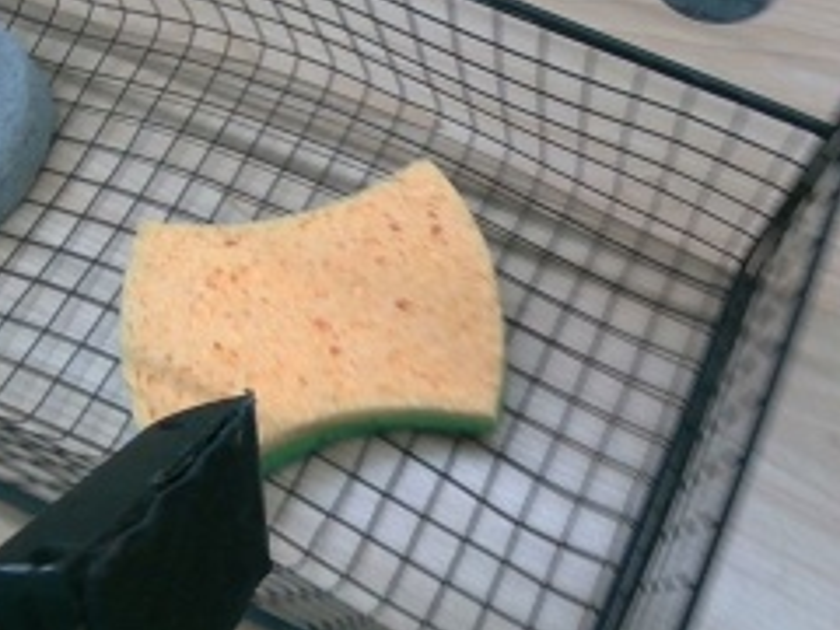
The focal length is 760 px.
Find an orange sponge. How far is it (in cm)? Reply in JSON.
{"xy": [313, 323], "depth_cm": 20.1}
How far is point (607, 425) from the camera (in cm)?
22.1
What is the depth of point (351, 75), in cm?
25.9
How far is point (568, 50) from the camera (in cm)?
26.3
